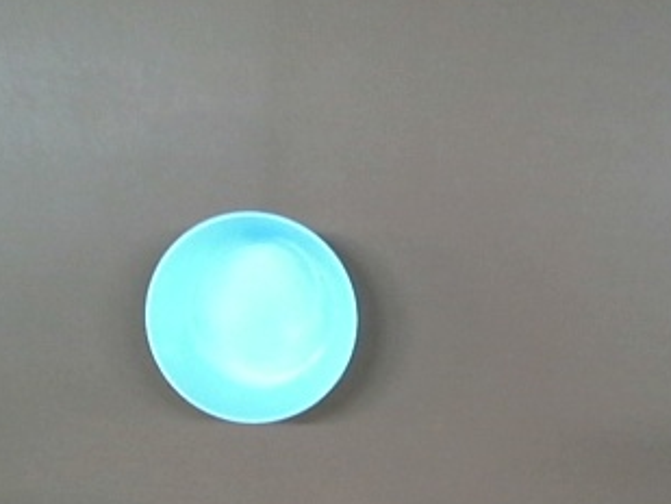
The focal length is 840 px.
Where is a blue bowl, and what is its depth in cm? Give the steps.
Position in the image: (250, 298)
Edges: (146, 317), (357, 317)
Span in the image = 357 - 146 = 211 px
Real span ~ 12.1 cm
Distance = focal length * real span / span in the image = 840 * 12.1 / 211 = 48.2 cm
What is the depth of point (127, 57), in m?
0.500
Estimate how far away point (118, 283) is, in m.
0.519
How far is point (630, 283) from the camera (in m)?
0.508
